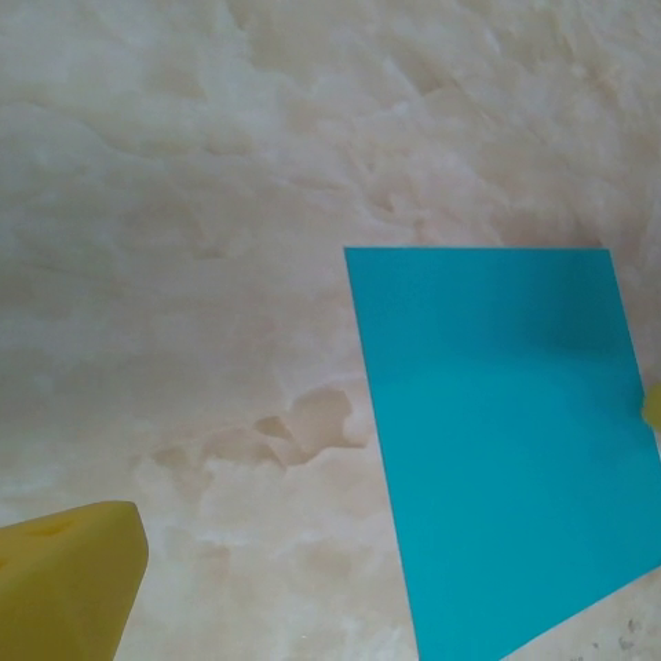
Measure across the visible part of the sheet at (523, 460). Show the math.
True size ≈ 19.0 cm
Edge pixels: (483, 248), (554, 625)
Size in the image = √((554 - 483)² + (625 - 248)²) = 384 px
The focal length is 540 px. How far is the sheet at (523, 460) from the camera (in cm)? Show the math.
Depth = focal length · true size / size in the image = 540 · 19.0 / 384 = 26.7 cm
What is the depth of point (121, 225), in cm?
19.2
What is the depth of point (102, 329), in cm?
18.2
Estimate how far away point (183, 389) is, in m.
0.191
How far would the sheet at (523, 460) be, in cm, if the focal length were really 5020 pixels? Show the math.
Depth = focal length · true size / size in the image = 5020 · 19.0 / 384 = 248.4 cm
